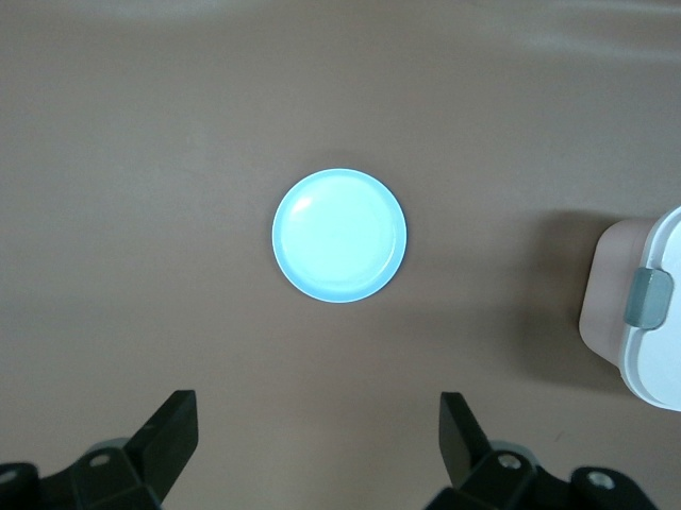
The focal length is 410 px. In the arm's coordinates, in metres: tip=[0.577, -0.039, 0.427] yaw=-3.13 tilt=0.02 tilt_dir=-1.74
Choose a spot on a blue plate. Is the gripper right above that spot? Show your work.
Blue plate: pixel (341, 235)
Spot straight below the gripper: (336, 283)
Offset right in the picture ≈ 0.008 m
Offset up in the picture ≈ 0.069 m
Picture right, in the arm's axes = (cos(yaw), sin(yaw)) = (cos(-3.13), sin(-3.13)) = (-1.000, -0.012)
Picture up, in the arm's axes = (-sin(yaw), cos(yaw)) = (0.012, -1.000)
Move = offset right × picture right + offset up × picture up = 0.008 × (-1.000, -0.012) + 0.069 × (0.012, -1.000) = (-0.007, -0.069) m
Target = tip + move = (0.577, -0.039) + (-0.007, -0.069) = (0.570, -0.108) m
Length of the move = √((-0.007)² + (-0.069)²) = 0.069 m
Lined up (within 0.02 m)? 0.069 ≥ 0.02, so no
